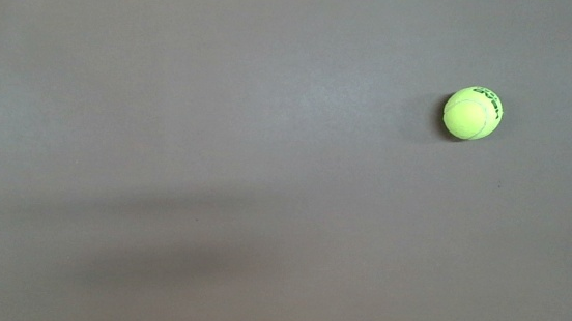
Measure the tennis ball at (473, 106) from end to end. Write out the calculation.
Real size: about 6.4 cm
Edge pixels: (473, 87), (473, 139)
Size in pixels = 139 - 87 = 52 px
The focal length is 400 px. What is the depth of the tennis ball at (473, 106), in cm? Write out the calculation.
Depth = focal length * real size / size in pixels = 400 * 6.4 / 52 = 49.2 cm
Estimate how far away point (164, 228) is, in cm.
59.5
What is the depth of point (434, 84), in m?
0.541
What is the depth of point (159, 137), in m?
0.574
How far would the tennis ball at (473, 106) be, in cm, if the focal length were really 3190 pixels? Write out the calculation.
Depth = focal length * real size / size in pixels = 3190 * 6.4 / 52 = 392.6 cm
